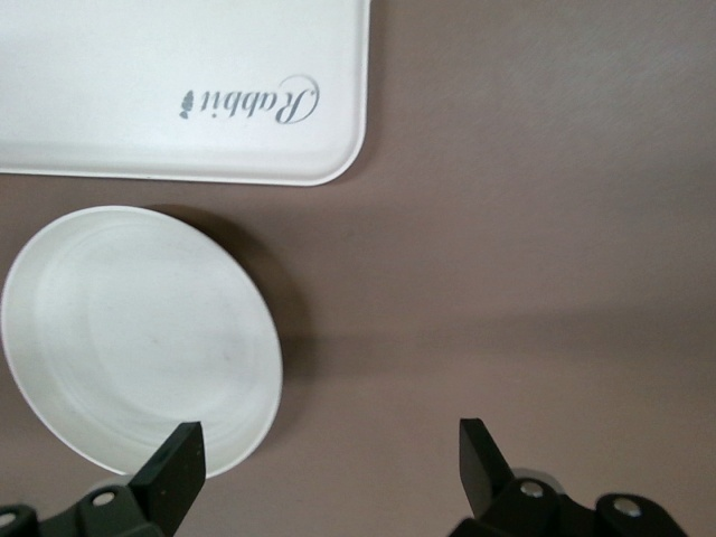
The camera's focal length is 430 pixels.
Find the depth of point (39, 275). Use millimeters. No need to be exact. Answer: 289
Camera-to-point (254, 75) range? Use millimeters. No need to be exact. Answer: 252
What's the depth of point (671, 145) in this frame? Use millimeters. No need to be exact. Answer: 234
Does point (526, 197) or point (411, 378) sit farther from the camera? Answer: point (411, 378)
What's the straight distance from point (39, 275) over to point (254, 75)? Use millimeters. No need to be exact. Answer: 198
